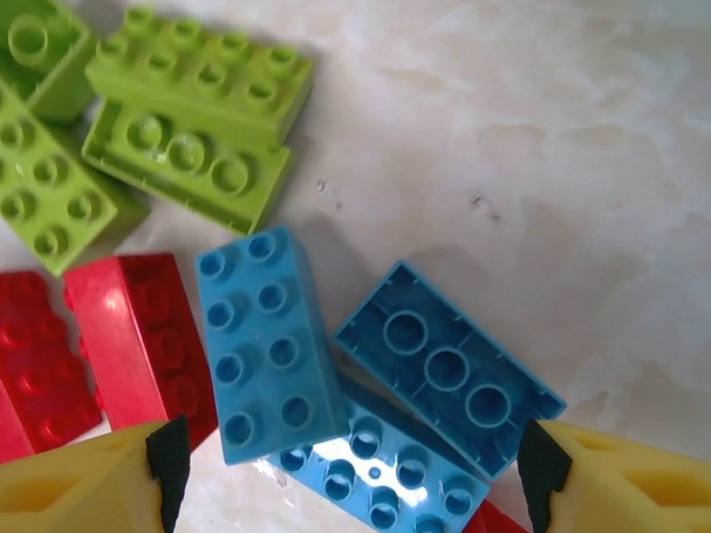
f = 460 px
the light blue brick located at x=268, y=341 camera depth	12.8 centimetres.
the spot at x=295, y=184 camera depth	15.8 centimetres.
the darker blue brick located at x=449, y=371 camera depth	13.9 centimetres.
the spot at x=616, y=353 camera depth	15.2 centimetres.
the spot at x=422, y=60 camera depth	15.3 centimetres.
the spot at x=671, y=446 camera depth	15.2 centimetres.
